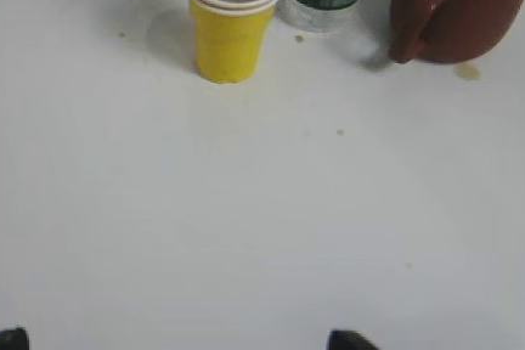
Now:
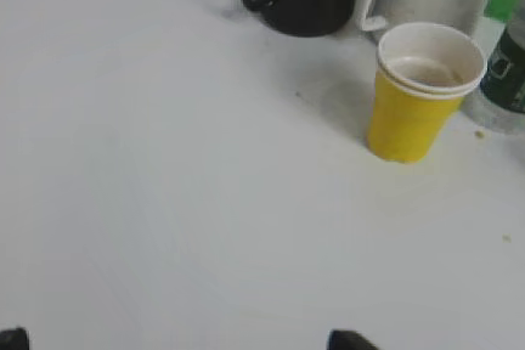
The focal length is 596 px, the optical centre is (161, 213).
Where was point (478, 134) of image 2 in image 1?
[298, 38]
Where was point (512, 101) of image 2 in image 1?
[320, 0]
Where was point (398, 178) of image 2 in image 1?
[234, 99]
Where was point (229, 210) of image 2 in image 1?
[78, 173]
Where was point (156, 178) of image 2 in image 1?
out of view
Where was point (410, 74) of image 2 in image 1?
out of view
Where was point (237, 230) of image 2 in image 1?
[91, 190]
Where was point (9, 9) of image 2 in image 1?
out of view
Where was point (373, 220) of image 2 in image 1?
[220, 147]
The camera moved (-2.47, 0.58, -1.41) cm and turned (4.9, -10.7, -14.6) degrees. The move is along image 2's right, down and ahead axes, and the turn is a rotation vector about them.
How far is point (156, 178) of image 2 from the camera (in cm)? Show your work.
Match in image 1: out of view, so can't triangulate
Depth by eye ~ 45.2 cm
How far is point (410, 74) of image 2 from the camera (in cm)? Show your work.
Match in image 1: out of view, so can't triangulate
Depth by eye ~ 43.3 cm
